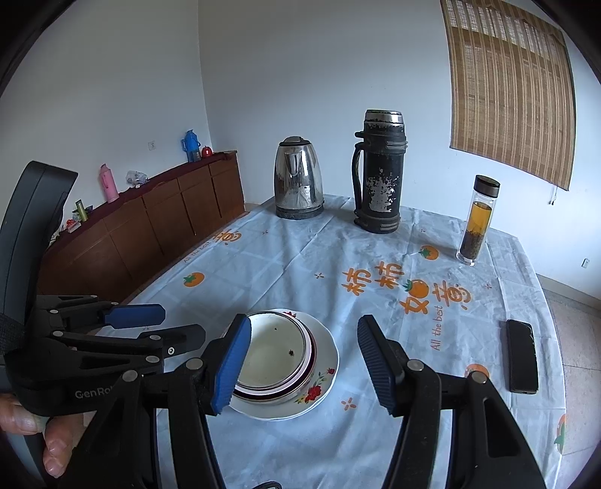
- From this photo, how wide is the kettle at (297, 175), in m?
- ~0.147 metres
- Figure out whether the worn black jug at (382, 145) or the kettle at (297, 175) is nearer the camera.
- The worn black jug
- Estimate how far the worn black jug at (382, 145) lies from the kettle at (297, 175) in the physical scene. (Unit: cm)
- ~27.4 centimetres
